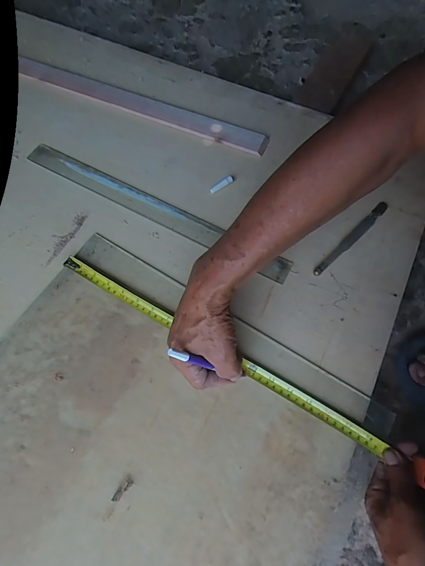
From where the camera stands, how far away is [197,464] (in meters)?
0.374

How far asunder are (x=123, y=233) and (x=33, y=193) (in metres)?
0.169

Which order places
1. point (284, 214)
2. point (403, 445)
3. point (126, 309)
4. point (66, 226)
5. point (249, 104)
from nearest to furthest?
point (284, 214)
point (403, 445)
point (126, 309)
point (66, 226)
point (249, 104)

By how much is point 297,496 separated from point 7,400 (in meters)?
0.363

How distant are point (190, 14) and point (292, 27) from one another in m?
0.238

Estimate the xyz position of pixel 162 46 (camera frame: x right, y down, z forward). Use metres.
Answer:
(-0.110, -0.523, 0.714)

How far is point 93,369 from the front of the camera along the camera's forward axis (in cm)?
41.5

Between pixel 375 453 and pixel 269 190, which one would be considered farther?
pixel 375 453

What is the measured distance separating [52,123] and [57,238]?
222 mm

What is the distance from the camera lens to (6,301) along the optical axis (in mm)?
454

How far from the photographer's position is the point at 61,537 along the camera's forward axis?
13.68 inches

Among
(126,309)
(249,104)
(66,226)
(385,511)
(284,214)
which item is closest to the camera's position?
(284,214)

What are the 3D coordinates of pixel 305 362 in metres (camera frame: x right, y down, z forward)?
(0.118, 0.102, 0.415)

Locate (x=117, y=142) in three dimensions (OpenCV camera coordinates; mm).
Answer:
(-160, -238, 548)

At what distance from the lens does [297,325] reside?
43.5 cm

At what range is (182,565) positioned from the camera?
1.111ft

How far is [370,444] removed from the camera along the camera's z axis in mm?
372

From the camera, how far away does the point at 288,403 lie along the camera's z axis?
39.4 cm

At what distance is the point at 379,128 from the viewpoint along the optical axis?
0.234 metres

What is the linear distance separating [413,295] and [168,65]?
0.590m

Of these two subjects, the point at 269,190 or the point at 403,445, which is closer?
the point at 269,190

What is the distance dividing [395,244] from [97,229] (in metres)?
0.443

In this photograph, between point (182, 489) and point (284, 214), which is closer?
point (284, 214)
